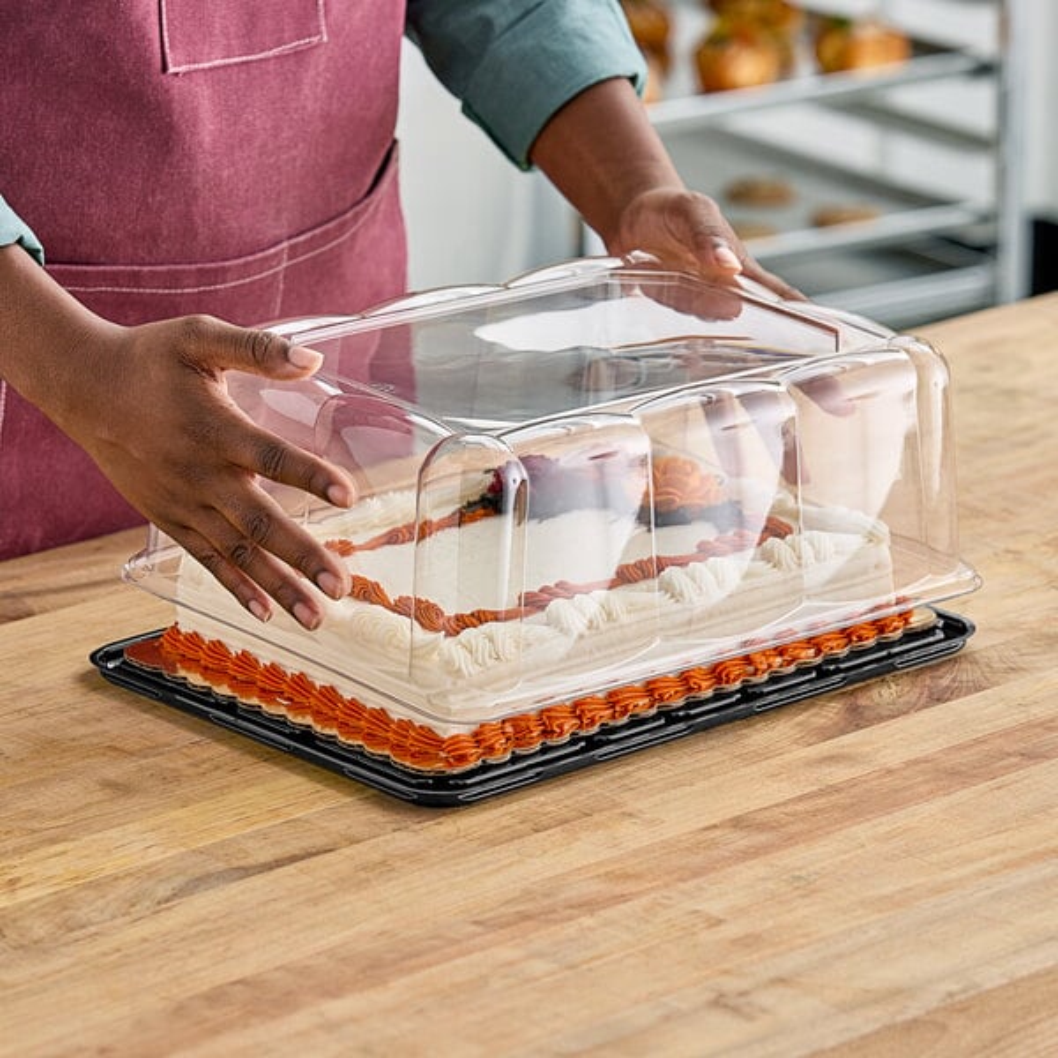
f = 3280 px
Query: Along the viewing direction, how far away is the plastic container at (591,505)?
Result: Maybe 162.7cm.
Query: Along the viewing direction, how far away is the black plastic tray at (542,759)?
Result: Maybe 160.7cm.
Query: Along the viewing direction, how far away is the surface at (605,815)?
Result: Maybe 156.7cm.
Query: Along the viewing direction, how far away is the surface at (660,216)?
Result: Maybe 197.9cm.
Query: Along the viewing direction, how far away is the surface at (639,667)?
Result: Maybe 164.3cm.
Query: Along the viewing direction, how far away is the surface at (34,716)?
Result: Maybe 169.8cm.
